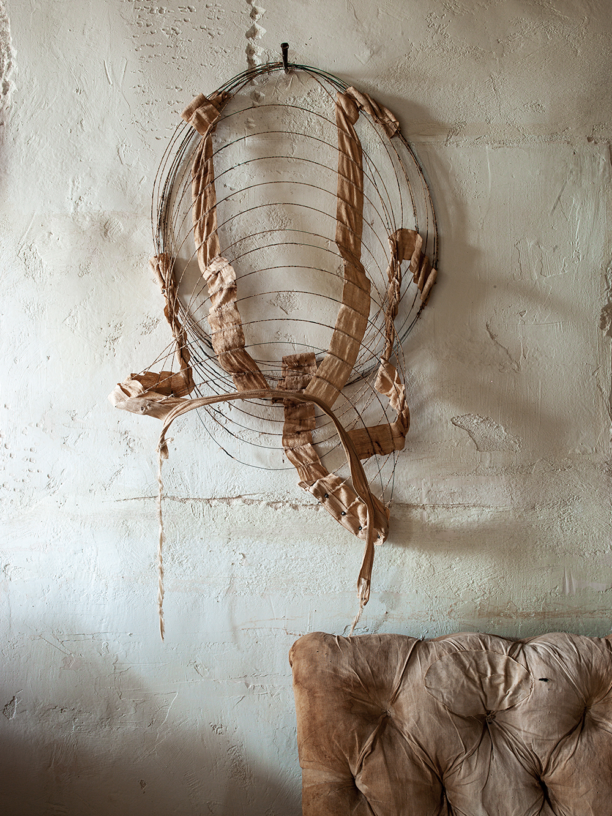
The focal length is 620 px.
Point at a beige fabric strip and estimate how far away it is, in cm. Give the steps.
Position in the image: (350, 257)
Endpoints: (333, 404), (352, 100)
Span in the image = √((352 - 333)² + (404 - 100)²) = 305 px
Actual span ≈ 54.5 cm
Distance = focal length · actual span / span in the image = 620 · 54.5 / 305 = 110.8 cm
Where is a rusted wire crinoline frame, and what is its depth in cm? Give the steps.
Position in the image: (346, 330)
Endpoints: (285, 48), (354, 624)
Span in the image = √((354 - 285)² + (624 - 48)²) = 580 px
Actual span ≈ 106.0 cm
Distance = focal length · actual span / span in the image = 620 · 106.0 / 580 = 113.3 cm
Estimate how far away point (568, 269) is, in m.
1.170
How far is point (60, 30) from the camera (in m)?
1.205
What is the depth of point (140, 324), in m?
1.201
